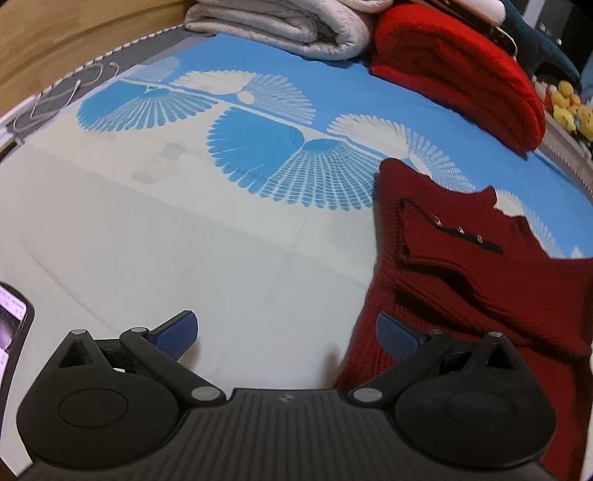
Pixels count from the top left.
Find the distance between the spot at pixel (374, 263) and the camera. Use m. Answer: 0.276 m
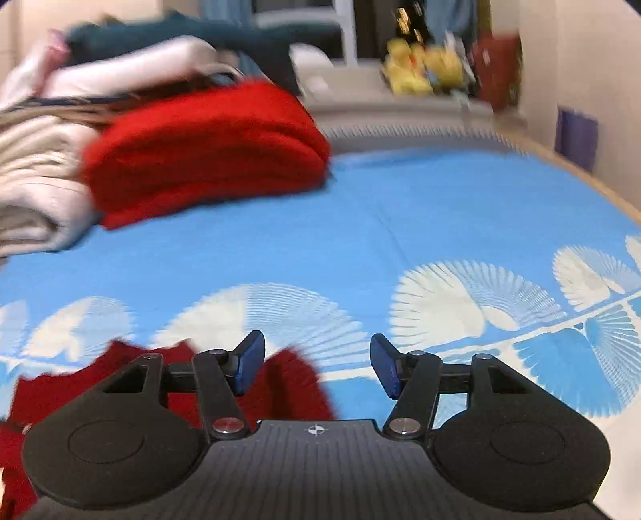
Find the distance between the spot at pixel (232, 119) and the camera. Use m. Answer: 0.540 m
